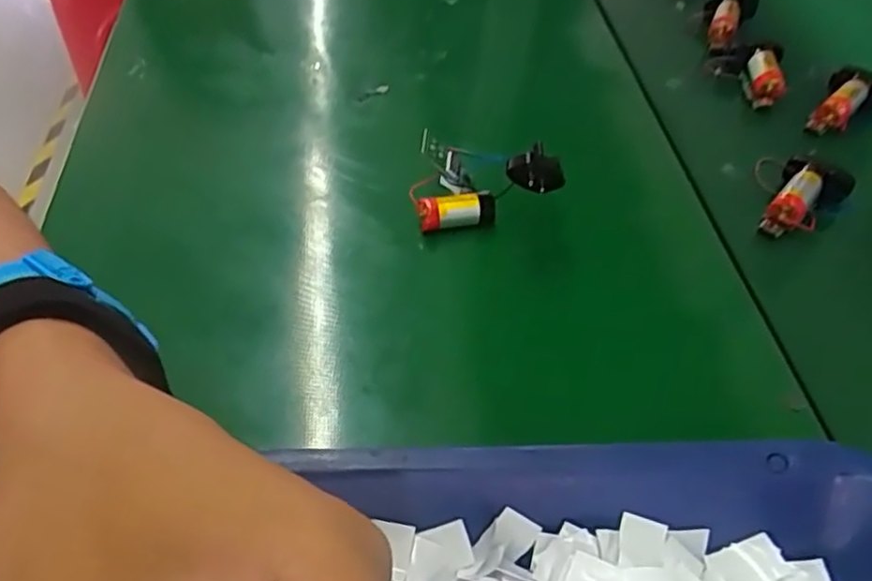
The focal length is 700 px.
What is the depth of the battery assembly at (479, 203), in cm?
33.9
